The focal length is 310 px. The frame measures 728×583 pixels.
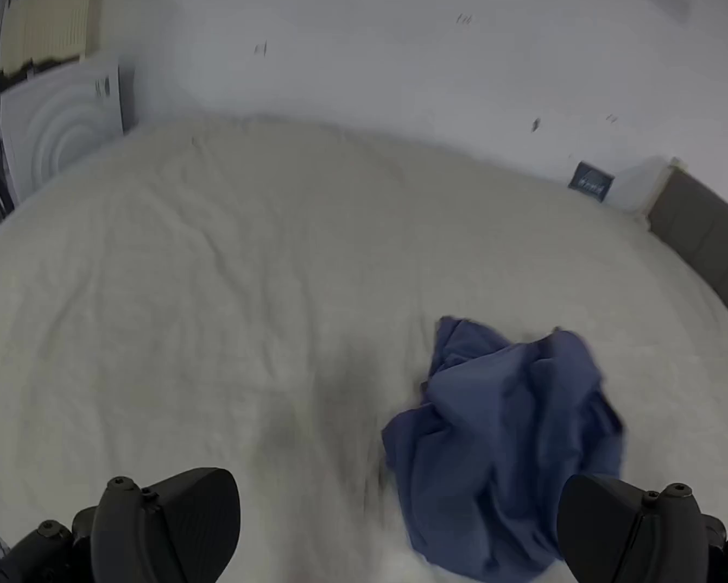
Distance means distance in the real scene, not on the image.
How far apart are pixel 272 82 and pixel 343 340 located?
1.047 meters

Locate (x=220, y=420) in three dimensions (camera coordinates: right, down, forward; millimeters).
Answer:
(-118, 99, 217)

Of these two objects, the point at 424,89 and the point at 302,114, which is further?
the point at 302,114

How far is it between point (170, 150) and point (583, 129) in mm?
1275

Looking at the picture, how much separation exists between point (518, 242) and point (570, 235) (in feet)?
0.673

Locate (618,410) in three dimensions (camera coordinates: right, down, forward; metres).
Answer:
(0.300, 0.136, 0.262)

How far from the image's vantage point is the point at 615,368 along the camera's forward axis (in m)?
0.308

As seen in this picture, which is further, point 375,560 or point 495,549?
point 375,560

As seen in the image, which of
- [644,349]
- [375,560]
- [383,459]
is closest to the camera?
[375,560]

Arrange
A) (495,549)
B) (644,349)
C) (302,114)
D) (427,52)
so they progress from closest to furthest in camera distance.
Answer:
(495,549)
(644,349)
(427,52)
(302,114)

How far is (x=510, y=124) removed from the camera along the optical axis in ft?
2.922

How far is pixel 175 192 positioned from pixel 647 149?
1492 mm

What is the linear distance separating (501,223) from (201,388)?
1.785 feet

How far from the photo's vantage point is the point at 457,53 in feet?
2.549

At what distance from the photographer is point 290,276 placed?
34.4 cm

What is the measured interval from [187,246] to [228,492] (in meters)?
0.359

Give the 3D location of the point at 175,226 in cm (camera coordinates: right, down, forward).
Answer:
(-27.2, -9.8, 39.1)

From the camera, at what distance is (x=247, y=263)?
0.351 metres

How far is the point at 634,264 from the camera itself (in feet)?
1.809

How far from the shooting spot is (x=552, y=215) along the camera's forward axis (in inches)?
25.23

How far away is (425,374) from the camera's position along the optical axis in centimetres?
27.5

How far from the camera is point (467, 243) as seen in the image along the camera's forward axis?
1.508ft

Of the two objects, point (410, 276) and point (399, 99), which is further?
point (399, 99)
